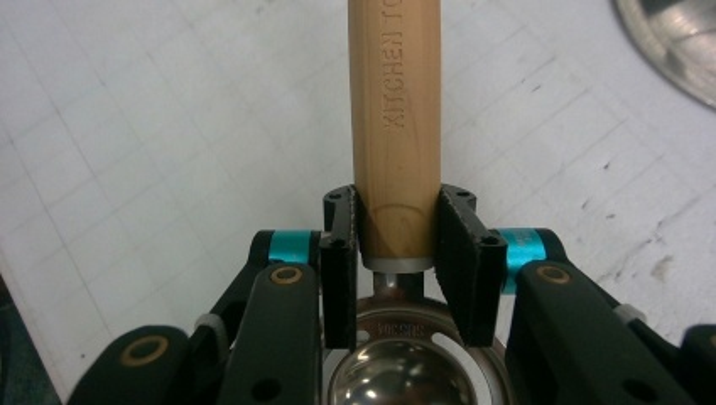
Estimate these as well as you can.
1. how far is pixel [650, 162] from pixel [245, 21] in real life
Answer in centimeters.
Around 18.3 cm.
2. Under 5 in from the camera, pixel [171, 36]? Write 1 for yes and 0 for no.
0
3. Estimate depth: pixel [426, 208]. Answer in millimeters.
Around 96 mm.
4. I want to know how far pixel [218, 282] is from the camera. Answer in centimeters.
Around 14.2 cm.
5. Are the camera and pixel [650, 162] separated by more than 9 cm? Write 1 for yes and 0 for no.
1
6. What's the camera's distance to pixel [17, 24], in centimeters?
Around 17.8 cm.
